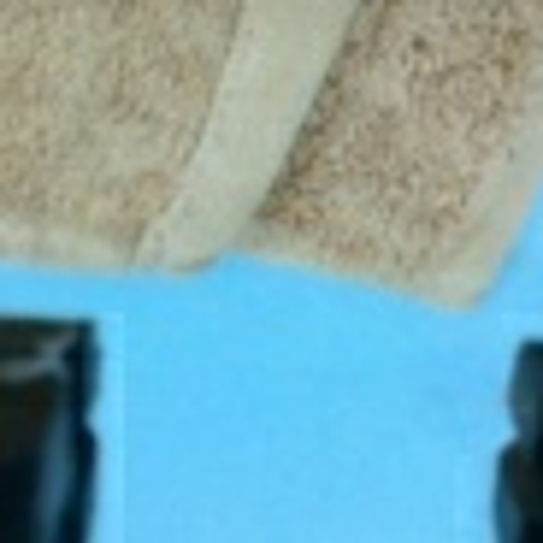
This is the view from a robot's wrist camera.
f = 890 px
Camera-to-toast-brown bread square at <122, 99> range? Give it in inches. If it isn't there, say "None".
None
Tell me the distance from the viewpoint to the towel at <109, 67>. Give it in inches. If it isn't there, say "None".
5.3 inches.
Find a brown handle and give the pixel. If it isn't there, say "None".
None
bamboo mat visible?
Nope.
